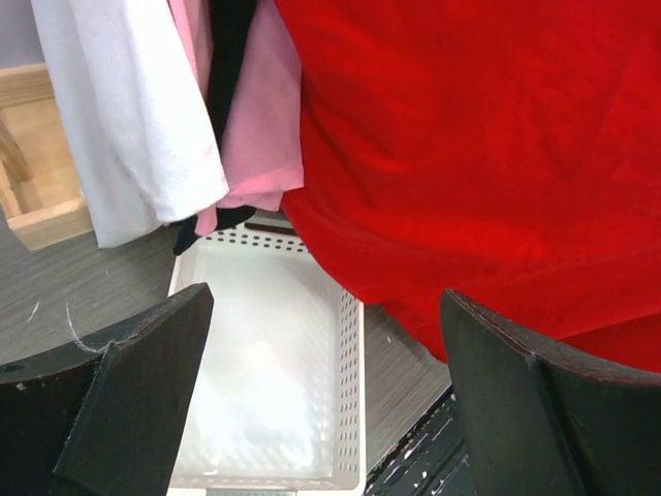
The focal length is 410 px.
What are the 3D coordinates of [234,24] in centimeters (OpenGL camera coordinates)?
(-5.2, 12.3, -21.9)

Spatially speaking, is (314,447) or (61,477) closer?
(61,477)

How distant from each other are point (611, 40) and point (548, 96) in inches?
1.26

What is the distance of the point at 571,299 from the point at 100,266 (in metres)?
0.490

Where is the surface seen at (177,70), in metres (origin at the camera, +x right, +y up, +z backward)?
(-0.068, 0.079, -0.177)

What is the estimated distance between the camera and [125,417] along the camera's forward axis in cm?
8.7

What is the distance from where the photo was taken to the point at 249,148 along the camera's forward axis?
0.271 metres

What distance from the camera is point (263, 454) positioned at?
1.435 feet

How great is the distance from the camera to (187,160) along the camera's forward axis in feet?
0.624

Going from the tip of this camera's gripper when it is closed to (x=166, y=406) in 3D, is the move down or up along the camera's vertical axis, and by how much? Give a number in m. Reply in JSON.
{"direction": "down", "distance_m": 0.026}

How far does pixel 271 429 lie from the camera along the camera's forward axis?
1.476 ft

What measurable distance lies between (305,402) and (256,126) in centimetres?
33.2

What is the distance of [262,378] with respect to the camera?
18.58 inches

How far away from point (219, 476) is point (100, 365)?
40.4cm

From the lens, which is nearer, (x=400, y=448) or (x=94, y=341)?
(x=94, y=341)

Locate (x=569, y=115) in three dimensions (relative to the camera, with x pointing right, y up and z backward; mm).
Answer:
(117, 66, -197)

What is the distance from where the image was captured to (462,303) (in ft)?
0.413

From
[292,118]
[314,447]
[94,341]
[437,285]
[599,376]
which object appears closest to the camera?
[599,376]

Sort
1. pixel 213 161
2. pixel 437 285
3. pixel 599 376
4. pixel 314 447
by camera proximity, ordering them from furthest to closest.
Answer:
pixel 314 447 → pixel 437 285 → pixel 213 161 → pixel 599 376

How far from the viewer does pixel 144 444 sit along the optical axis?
0.096 metres

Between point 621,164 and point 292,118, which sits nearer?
point 621,164

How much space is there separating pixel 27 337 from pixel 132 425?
1.471ft

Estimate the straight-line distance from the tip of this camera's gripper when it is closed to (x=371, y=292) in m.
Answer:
0.269

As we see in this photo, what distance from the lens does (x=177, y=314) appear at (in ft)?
0.381

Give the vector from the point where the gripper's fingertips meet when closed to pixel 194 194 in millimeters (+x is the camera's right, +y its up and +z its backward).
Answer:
(-63, 43, -45)

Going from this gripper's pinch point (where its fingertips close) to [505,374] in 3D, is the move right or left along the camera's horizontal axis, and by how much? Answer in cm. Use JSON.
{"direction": "right", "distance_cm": 4.3}

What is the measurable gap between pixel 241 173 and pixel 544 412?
24.4 cm
